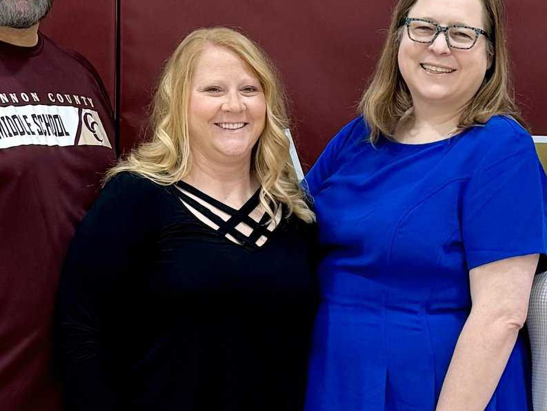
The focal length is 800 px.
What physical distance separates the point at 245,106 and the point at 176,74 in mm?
159

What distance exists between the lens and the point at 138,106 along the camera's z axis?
204 centimetres

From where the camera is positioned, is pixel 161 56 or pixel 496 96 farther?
pixel 161 56

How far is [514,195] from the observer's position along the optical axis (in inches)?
56.6

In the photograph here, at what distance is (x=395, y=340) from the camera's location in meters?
1.50

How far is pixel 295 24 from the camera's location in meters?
1.99

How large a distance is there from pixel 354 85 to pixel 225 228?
0.68 meters

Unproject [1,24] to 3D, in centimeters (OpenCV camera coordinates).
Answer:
(-55, -37, 163)

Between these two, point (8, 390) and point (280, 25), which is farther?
point (280, 25)

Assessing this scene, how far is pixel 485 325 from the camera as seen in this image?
1.44 m

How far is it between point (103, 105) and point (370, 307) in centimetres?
77

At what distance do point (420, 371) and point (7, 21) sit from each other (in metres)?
1.07

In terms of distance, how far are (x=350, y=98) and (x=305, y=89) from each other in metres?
0.12

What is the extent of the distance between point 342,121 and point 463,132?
1.74ft

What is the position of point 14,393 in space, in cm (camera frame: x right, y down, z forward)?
(-50, 36, 159)

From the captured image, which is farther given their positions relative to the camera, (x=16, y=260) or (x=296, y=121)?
(x=296, y=121)

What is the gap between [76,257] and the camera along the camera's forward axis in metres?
1.48

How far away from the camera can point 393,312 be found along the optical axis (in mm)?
1518

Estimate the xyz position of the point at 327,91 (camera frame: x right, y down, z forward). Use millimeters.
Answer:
(138, -291, 2022)

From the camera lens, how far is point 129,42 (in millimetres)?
2007

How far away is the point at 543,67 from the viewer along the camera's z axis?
1.97 metres
